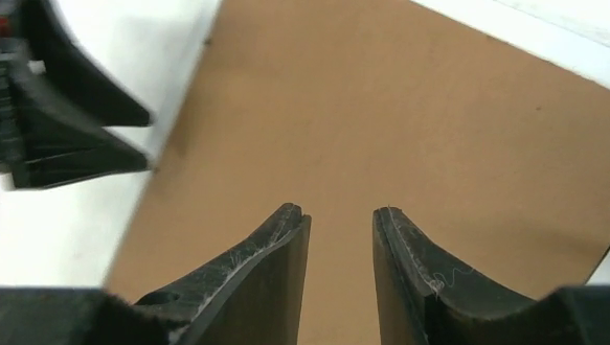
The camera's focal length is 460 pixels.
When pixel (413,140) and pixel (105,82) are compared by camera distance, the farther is pixel (105,82).
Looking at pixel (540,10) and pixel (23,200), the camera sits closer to pixel (540,10).
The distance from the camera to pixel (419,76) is 270 mm.
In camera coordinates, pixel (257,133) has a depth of 343 mm.
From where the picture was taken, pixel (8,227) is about 628 mm away.
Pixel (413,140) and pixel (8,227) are 584 mm apart.
